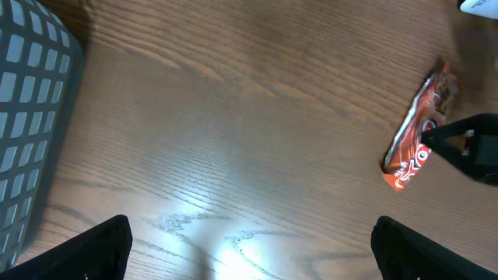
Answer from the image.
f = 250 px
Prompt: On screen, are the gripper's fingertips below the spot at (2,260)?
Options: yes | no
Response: no

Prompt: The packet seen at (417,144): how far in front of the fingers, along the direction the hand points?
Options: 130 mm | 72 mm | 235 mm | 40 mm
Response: 235 mm

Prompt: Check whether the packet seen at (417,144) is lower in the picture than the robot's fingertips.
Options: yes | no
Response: no

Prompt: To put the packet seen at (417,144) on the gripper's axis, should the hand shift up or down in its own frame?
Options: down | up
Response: down

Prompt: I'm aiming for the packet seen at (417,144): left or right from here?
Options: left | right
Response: right

